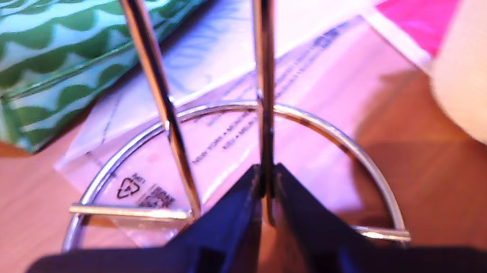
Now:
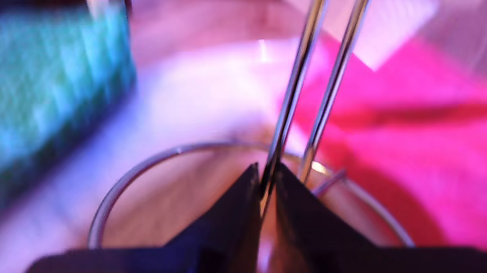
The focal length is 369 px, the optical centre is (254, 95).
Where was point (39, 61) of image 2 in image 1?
out of view
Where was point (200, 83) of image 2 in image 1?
out of view
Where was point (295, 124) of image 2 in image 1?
[398, 27]
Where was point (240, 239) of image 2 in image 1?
on the gripper
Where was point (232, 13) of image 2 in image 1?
out of view
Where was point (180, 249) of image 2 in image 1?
on the gripper
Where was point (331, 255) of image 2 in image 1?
on the gripper
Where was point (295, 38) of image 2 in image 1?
out of view
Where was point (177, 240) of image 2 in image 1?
on the gripper
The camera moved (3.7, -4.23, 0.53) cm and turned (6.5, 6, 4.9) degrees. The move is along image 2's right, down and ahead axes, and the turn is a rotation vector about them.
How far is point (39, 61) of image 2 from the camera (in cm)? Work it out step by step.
Match in image 1: out of view, so can't triangulate
Estimated depth ≈ 23.2 cm
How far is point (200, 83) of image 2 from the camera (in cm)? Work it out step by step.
Match in image 1: out of view, so can't triangulate
Estimated depth ≈ 27.5 cm
